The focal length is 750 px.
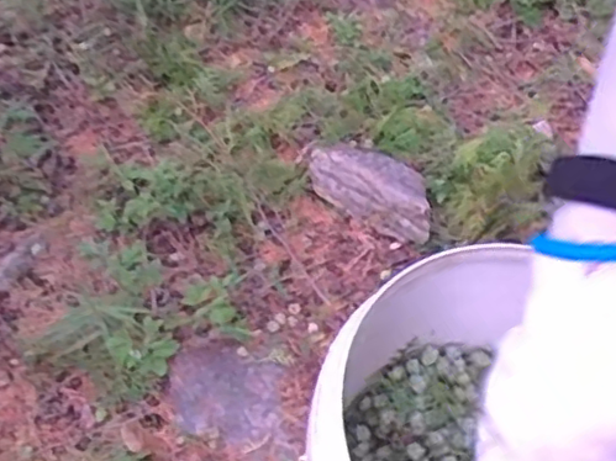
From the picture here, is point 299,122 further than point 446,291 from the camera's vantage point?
Yes

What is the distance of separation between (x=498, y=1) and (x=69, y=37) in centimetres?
78.3

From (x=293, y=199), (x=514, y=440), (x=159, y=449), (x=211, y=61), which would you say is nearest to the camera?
(x=514, y=440)

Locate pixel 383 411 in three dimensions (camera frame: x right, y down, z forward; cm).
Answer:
(6.3, 15.1, 61.9)

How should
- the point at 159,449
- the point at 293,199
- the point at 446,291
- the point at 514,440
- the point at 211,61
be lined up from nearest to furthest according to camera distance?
the point at 514,440
the point at 446,291
the point at 159,449
the point at 293,199
the point at 211,61

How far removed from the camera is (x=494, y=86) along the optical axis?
1290mm

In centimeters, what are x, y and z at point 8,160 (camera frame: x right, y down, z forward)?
(-39.4, -9.2, 101.4)

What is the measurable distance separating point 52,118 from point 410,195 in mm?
521

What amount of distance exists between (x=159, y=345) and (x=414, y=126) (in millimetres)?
577

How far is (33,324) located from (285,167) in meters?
0.39

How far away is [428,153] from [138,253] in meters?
0.49

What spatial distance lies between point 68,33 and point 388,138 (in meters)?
0.52

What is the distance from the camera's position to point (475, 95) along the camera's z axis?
1.26 m

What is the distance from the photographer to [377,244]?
997 millimetres

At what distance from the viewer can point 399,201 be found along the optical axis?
996 mm

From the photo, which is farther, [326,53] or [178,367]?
[326,53]

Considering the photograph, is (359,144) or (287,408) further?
(359,144)

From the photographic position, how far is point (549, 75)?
4.321ft

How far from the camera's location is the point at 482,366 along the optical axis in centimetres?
64.8

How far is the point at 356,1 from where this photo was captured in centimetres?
136.0

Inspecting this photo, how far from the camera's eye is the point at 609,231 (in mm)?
321

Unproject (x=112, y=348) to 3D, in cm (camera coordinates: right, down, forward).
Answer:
(-19.7, 11.9, 76.9)

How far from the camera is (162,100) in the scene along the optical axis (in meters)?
1.10
